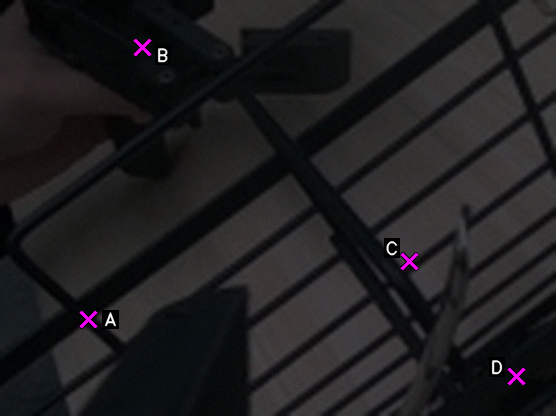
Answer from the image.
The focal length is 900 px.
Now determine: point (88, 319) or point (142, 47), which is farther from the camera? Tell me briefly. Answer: Depth comparison of point (88, 319) and point (142, 47): the farther is point (142, 47).
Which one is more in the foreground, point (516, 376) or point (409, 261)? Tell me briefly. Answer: Checking point (516, 376) against point (409, 261), the one with less depth is point (516, 376).
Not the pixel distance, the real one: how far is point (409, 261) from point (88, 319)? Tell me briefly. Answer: Point (409, 261) and point (88, 319) are 16.3 cm apart.
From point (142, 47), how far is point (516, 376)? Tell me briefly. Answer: A string stretched from point (142, 47) to point (516, 376) would measure 22.2 cm.
